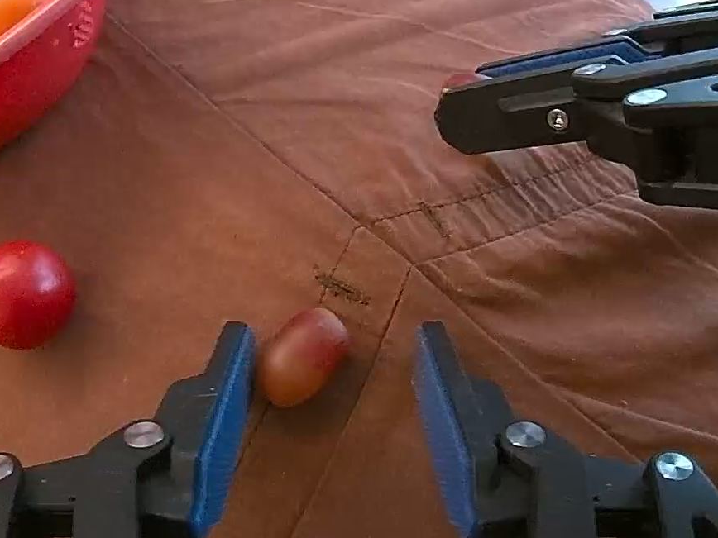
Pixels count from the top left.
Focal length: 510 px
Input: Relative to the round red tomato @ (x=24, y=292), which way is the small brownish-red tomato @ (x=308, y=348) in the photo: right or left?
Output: Right
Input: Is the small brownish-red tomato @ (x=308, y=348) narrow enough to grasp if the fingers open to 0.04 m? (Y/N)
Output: Y
